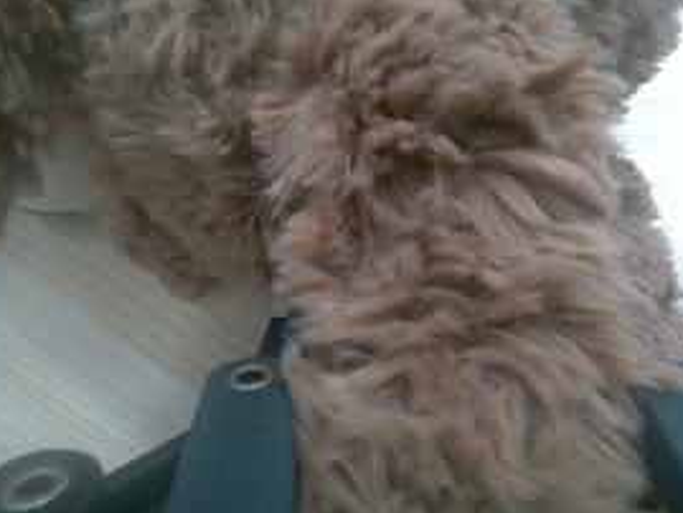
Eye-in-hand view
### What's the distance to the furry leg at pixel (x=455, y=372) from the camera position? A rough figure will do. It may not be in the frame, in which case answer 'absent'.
About 65 millimeters.

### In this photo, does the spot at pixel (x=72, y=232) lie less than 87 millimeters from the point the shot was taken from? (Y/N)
N.

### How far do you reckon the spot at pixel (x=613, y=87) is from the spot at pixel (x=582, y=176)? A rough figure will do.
About 14 millimeters.

